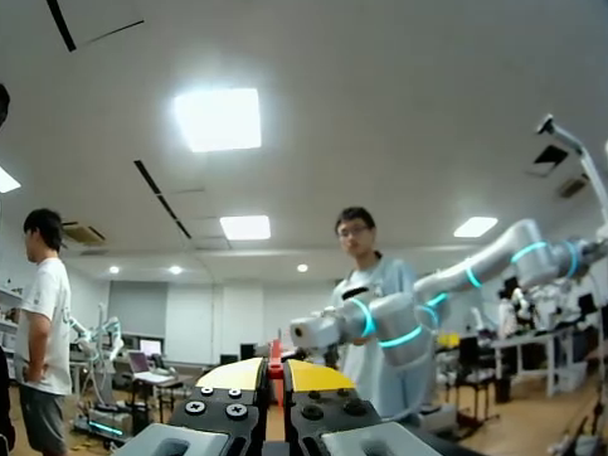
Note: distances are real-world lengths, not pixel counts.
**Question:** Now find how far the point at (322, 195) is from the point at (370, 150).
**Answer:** 808 mm

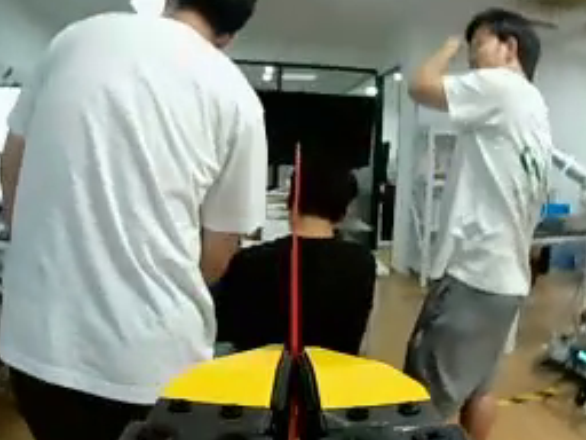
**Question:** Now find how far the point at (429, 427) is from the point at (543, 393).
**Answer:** 2633 mm

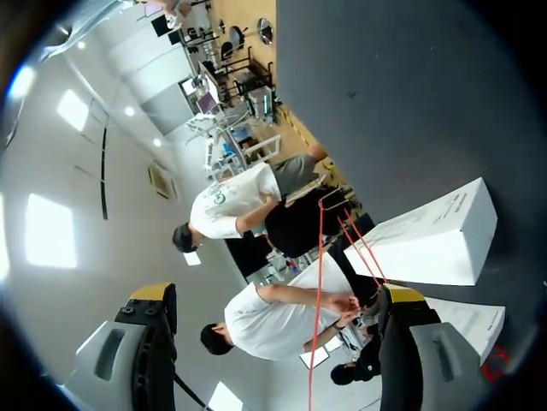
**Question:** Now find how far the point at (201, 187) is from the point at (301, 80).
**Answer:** 4843 mm

